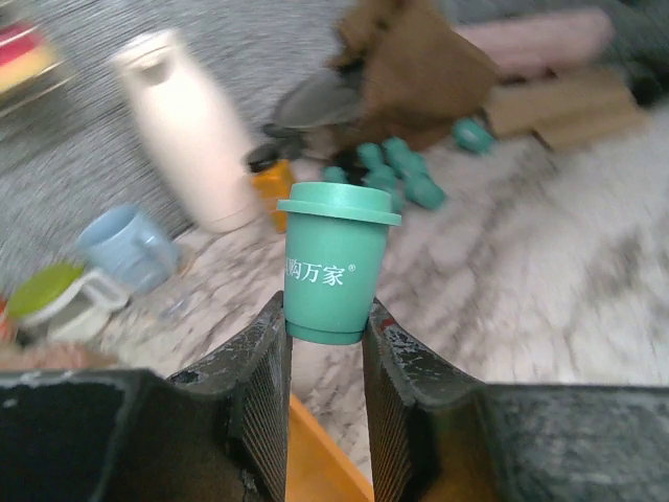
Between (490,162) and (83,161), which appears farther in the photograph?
(83,161)

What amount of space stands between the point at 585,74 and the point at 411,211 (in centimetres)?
30.4

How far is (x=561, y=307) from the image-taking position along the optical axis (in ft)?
1.021

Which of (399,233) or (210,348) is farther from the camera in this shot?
(399,233)

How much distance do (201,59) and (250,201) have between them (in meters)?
0.249

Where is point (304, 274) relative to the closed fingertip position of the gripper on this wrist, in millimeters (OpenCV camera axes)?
(-2, -12, -34)

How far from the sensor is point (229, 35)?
0.633 metres

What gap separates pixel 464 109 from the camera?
539mm

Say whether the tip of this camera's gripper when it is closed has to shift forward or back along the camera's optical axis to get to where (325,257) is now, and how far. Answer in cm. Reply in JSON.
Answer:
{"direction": "back", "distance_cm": 3.7}

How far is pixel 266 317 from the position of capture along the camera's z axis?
0.116 meters

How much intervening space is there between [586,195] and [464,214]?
0.114 m

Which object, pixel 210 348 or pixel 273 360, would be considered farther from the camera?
pixel 210 348

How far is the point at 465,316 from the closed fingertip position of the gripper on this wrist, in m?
0.223

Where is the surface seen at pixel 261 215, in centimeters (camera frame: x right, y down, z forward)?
(-10.2, -5.2, 58.0)

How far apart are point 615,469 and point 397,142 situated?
1.673ft

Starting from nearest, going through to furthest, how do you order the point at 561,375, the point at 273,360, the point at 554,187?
1. the point at 273,360
2. the point at 561,375
3. the point at 554,187

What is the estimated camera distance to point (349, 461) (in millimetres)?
216

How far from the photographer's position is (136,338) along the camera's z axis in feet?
1.553

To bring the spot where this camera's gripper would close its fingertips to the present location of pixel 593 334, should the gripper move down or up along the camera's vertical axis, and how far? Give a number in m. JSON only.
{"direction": "down", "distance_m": 0.040}

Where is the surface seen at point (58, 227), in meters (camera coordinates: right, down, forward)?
(-0.397, -0.036, 0.582)

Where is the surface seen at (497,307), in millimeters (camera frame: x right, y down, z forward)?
(132, 45, 332)

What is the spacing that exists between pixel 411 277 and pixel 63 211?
50.5 centimetres

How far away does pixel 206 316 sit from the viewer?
459 mm

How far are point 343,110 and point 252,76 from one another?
0.203 meters

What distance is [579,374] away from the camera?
10.65 inches

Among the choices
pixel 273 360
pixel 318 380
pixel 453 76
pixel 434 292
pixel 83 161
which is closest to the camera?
pixel 273 360

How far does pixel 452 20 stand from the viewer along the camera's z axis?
0.777m
